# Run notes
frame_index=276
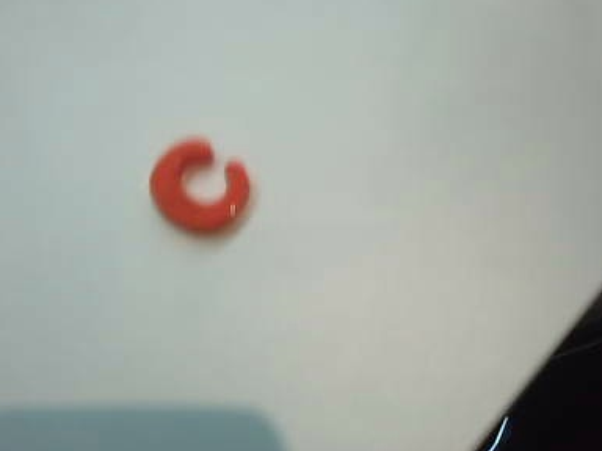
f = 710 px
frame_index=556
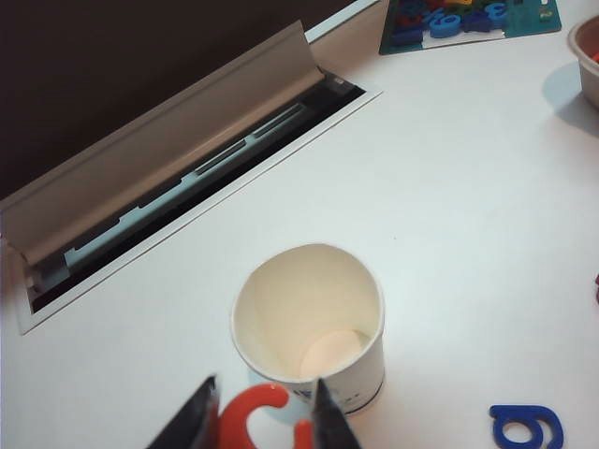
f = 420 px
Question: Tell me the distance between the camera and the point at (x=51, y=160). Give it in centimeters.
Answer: Depth: 43.2 cm.

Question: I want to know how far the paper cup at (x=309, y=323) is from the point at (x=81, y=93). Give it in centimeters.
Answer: 32.7 cm

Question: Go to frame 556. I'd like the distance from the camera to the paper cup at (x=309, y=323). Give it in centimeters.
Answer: Looks like 25.4 cm.

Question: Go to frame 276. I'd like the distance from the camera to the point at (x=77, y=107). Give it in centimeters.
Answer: Around 18.5 cm.

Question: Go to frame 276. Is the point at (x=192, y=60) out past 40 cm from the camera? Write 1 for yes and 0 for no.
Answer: 0

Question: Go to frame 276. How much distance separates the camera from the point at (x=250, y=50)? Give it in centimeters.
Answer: I'd say 18.9 cm.

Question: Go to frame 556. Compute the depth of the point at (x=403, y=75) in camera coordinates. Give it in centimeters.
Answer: The point at (x=403, y=75) sits about 43.9 cm away.

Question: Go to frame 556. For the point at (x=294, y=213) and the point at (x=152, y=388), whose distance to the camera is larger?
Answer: The point at (x=294, y=213) is the farther one.

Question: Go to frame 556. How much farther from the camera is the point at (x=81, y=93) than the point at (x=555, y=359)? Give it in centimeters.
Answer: It's 17.8 cm deeper.

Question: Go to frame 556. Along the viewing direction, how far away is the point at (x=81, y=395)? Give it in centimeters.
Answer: That's 30.4 cm.

